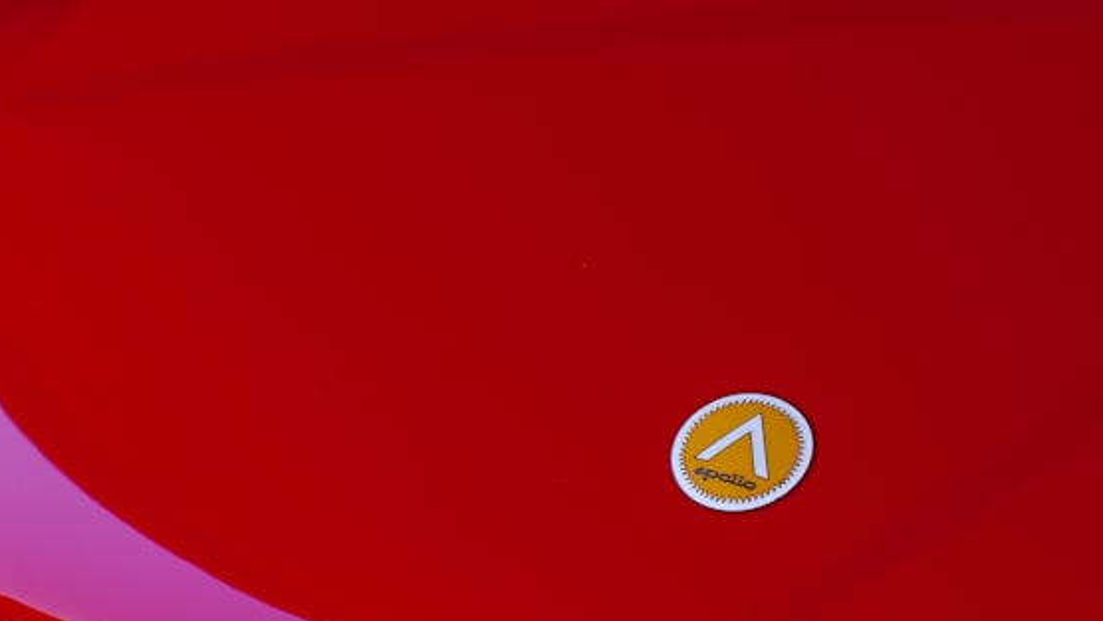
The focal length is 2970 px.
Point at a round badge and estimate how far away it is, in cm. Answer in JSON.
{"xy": [742, 453], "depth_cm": 116.6}
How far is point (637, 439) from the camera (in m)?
1.179
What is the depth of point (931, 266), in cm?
119.7
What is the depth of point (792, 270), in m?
1.205
